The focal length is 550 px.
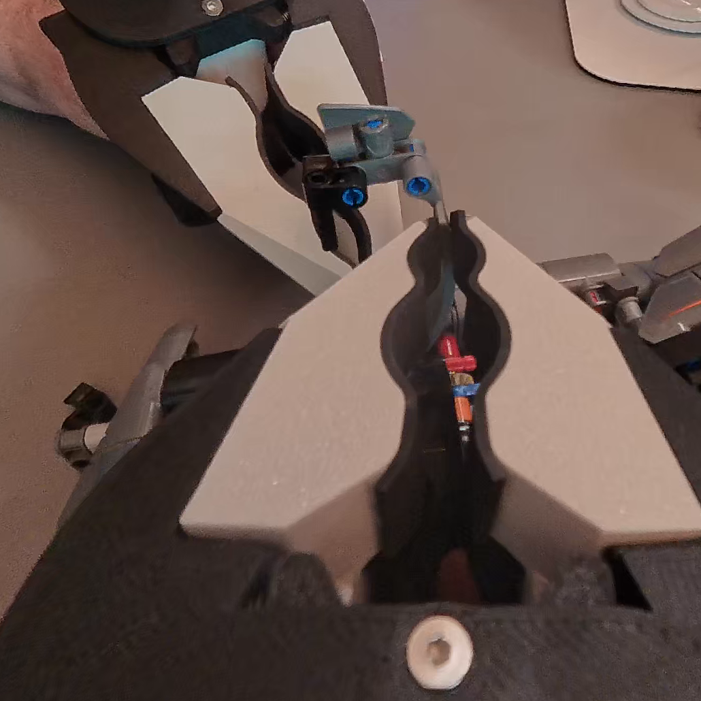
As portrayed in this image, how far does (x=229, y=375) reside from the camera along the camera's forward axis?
90 mm

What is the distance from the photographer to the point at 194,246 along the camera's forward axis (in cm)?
25.3

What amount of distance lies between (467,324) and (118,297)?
0.577 ft

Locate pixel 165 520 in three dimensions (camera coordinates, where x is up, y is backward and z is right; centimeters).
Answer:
(-1.9, -7.2, -2.0)

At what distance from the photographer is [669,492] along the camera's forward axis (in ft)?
0.214

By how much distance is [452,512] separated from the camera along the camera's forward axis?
14.3cm

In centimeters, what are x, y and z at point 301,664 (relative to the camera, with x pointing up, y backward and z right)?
(-2.7, -5.5, -0.3)

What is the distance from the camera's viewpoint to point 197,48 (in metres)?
0.169

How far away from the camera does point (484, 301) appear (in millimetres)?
98

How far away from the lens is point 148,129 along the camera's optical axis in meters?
0.165

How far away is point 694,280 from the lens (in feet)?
0.459

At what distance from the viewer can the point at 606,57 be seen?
31.8cm

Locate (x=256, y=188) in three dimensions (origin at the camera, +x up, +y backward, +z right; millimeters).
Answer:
(51, -168, -27)
